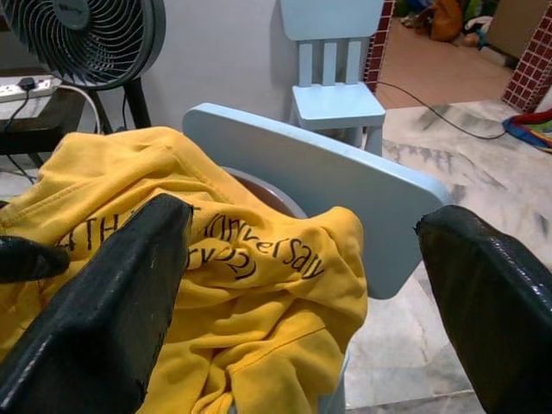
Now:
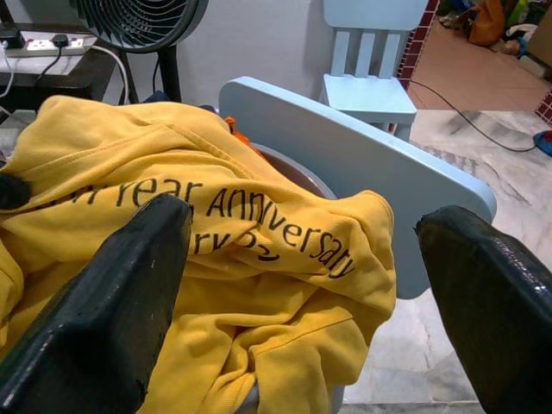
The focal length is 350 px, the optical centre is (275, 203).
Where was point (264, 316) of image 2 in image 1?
[238, 335]
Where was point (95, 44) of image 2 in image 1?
[62, 84]
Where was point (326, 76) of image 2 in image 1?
[295, 88]
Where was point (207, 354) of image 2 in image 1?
[184, 380]
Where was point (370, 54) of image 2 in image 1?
[334, 63]
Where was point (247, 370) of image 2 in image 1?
[225, 390]
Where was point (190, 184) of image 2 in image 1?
hidden
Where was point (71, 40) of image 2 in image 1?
[38, 82]
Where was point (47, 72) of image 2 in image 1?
[16, 116]
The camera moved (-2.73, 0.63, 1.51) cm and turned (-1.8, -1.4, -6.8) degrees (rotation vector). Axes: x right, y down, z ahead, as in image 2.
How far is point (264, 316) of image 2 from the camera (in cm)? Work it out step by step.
In image 1: (238, 335)
Lens distortion: small
Without the rotation = (238, 335) rotated by (1.8, 1.4, 6.8) degrees = (232, 318)
Disparity in x = 232 - 264 = -32 px
Pixels from centre = 232 - 275 = -43 px
Depth = (focal length * move right - pixels from centre * move ahead) / disparity = (350 * (-2.73) - (-43) * 1.51) / (-32) = (-955.5 - (-64.93)) / (-32) = -890.57 / (-32) = 27.8 cm
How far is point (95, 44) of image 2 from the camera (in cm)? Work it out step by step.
In image 1: (62, 84)
Lens distortion: small
Without the rotation = (62, 84) rotated by (1.8, 1.4, 6.8) degrees = (87, 49)
Disparity in x = 87 - 95 = -8 px, too small to triangulate
Estimated depth: about 101.2 cm
